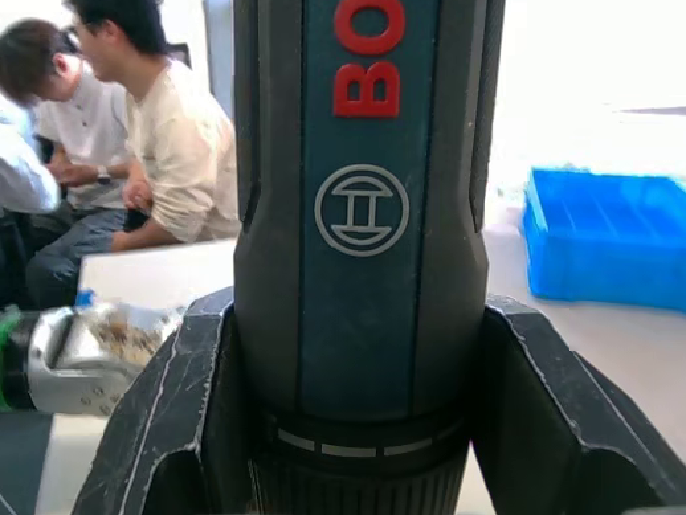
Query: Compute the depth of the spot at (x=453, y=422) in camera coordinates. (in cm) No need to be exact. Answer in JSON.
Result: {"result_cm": 8}
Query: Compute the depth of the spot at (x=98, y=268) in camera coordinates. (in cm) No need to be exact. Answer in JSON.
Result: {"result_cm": 64}
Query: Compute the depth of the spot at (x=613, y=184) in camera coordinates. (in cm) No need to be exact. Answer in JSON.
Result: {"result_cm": 71}
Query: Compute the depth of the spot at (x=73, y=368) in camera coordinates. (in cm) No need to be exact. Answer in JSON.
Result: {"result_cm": 28}
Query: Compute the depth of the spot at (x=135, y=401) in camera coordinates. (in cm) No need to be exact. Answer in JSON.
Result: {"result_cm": 6}
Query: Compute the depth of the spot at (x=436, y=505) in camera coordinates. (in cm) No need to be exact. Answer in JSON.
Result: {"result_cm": 8}
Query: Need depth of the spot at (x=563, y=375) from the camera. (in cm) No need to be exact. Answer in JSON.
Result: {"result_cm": 6}
